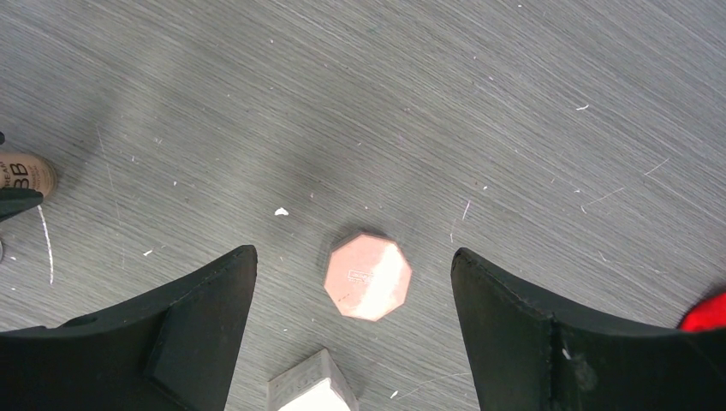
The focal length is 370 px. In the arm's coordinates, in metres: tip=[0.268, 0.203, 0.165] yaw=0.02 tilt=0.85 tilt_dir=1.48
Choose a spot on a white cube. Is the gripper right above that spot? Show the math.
White cube: pixel (311, 387)
Spot straight below the gripper: (330, 225)
Error right in the picture ≈ -0.016 m
Error up in the picture ≈ -0.112 m
Picture right, in the arm's axes = (cos(yaw), sin(yaw)) = (cos(0.02), sin(0.02)) = (1.000, 0.020)
Picture up, in the arm's axes = (-sin(yaw), cos(yaw)) = (-0.020, 1.000)
Move = error right * picture right + error up * picture up = -0.016 * (1.000, 0.020) + (-0.112) * (-0.020, 1.000) = (-0.014, -0.112) m
Goal = tip + move = (0.268, 0.203) + (-0.014, -0.112) = (0.254, 0.091) m
Length of the move = sqrt((-0.014)^2 + (-0.112)^2) = 0.113 m
Lined up (within 0.02 m)? 0.113 >= 0.02, so no
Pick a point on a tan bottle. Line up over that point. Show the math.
Tan bottle: pixel (26, 170)
Spot straight below the gripper: (330, 225)
Error right in the picture ≈ -0.200 m
Error up in the picture ≈ 0.040 m
Picture right, in the arm's axes = (cos(yaw), sin(yaw)) = (cos(0.02), sin(0.02)) = (1.000, 0.020)
Picture up, in the arm's axes = (-sin(yaw), cos(yaw)) = (-0.020, 1.000)
Move = error right * picture right + error up * picture up = -0.200 * (1.000, 0.020) + 0.040 * (-0.020, 1.000) = (-0.201, 0.036) m
Goal = tip + move = (0.268, 0.203) + (-0.201, 0.036) = (0.067, 0.239) m
Length of the move = sqrt((-0.201)^2 + 0.036^2) = 0.204 m
Already lined up (within 0.02 m)? 0.204 >= 0.02, so no
